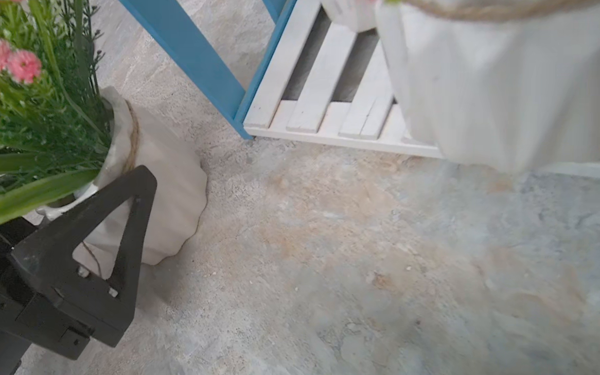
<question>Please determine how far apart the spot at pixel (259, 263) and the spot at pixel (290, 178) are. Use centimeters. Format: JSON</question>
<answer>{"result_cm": 5.2}</answer>
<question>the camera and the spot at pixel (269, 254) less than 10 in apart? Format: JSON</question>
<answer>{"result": true}</answer>
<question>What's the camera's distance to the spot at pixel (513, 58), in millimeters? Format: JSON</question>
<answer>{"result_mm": 101}</answer>
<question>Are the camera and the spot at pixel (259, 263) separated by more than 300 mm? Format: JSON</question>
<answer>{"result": false}</answer>
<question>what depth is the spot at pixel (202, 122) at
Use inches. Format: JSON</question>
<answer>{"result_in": 10.8}</answer>
